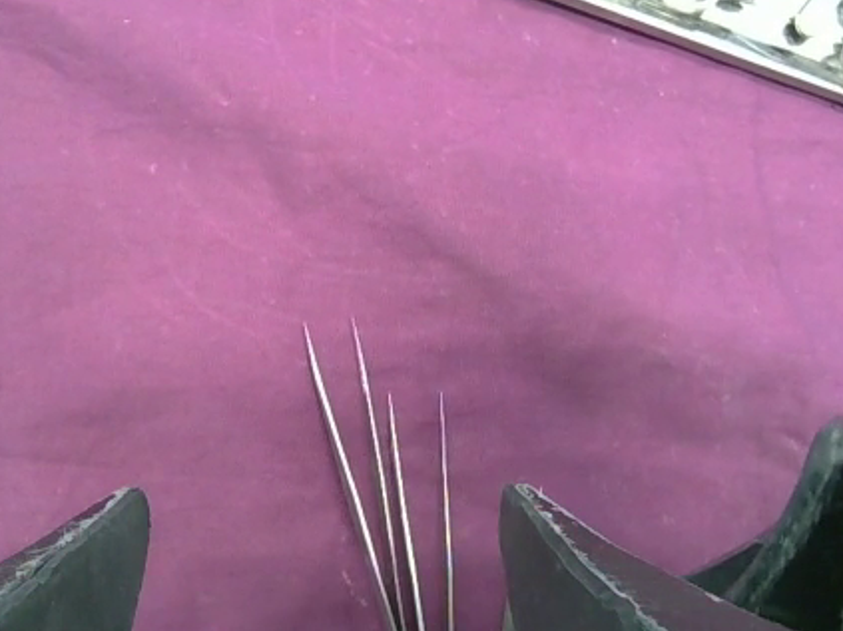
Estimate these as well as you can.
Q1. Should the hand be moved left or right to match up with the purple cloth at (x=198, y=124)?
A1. left

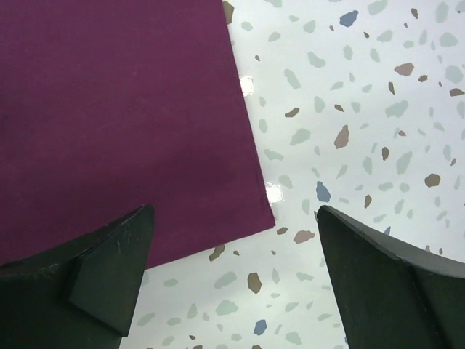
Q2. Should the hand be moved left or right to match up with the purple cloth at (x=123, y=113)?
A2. left

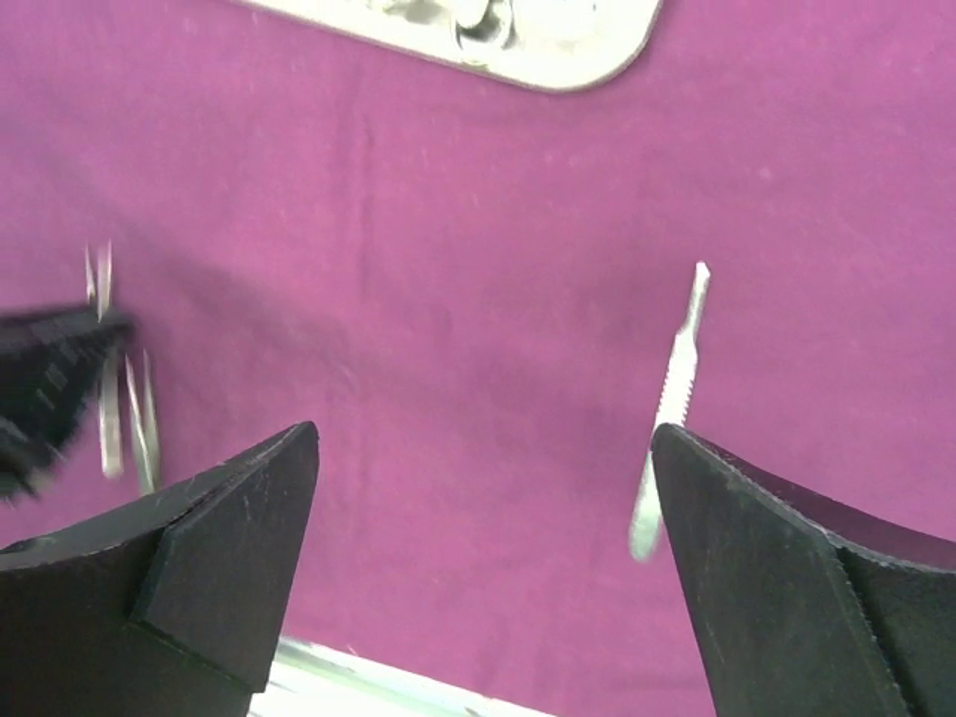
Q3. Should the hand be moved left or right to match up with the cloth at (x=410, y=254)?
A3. left

